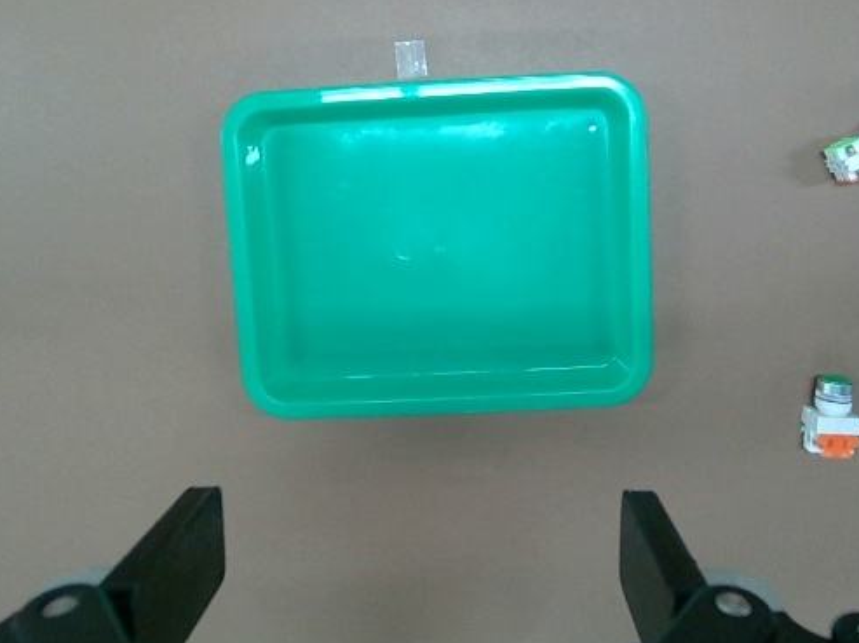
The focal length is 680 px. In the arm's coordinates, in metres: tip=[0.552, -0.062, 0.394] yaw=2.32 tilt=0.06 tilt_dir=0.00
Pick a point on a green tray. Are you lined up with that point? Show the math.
Green tray: pixel (439, 255)
Going straight down, the gripper lands at: (474, 261)
Gap right in the image ≈ -0.029 m
Gap up in the image ≈ 0.006 m
Image right, in the arm's axes = (cos(yaw), sin(yaw)) = (cos(2.32), sin(2.32)) = (-0.681, 0.732)
Image up, in the arm's axes = (-sin(yaw), cos(yaw)) = (-0.732, -0.681)
Move = gap right × image right + gap up × image up = -0.029 × (-0.681, 0.732) + 0.006 × (-0.732, -0.681) = (0.015, -0.025) m
Target = tip + move = (0.552, -0.062) + (0.015, -0.025) = (0.567, -0.087) m
Distance to move = √(0.015² + (-0.025)²) = 0.029 m
Lined up (within 0.02 m)? 0.029 ≥ 0.02, so no
